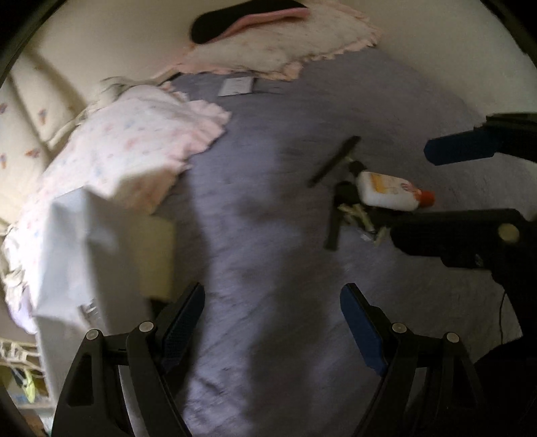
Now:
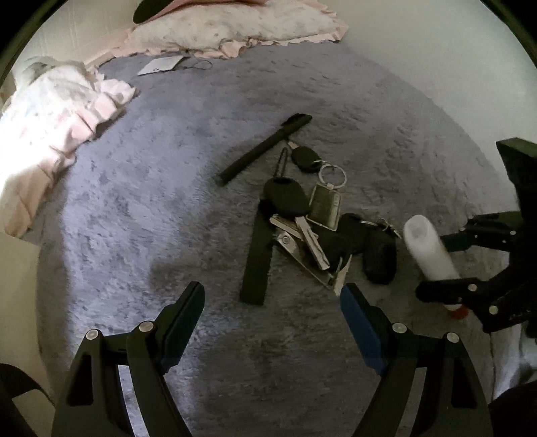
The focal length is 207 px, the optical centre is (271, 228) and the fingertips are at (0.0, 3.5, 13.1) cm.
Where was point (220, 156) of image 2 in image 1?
[307, 168]
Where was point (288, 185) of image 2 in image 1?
[349, 185]
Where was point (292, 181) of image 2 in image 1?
[350, 183]
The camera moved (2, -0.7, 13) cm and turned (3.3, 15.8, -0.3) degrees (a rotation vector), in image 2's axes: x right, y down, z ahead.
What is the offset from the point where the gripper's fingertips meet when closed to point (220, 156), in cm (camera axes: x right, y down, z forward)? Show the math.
Match in image 1: (307, 168)
Lens distortion: too large to triangulate
Depth by eye ≈ 17.7 cm
Right of the camera ≈ -4.7 cm
Down from the camera ≈ -6.5 cm
Offset = (right, down, depth) - fingertips = (-4.7, -6.5, 17.7) - (0.0, 3.5, 13.1) = (-4.7, -10.0, 4.6) cm
Between the fingers? no
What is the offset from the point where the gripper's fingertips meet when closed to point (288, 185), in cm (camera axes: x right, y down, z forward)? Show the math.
Match in image 1: (349, 185)
Lens distortion: too large to triangulate
Depth by eye ≈ 16.6 cm
Right of the camera = (x - centre x) · depth / focal length = (288 - 271) · 16.6 / 207 = 1.4 cm
Down from the camera = (y - centre y) · depth / focal length = (185 - 228) · 16.6 / 207 = -3.4 cm
Offset = (right, down, depth) - fingertips = (1.4, -3.4, 16.6) - (0.0, 3.5, 13.1) = (1.4, -6.9, 3.5) cm
Between the fingers? no
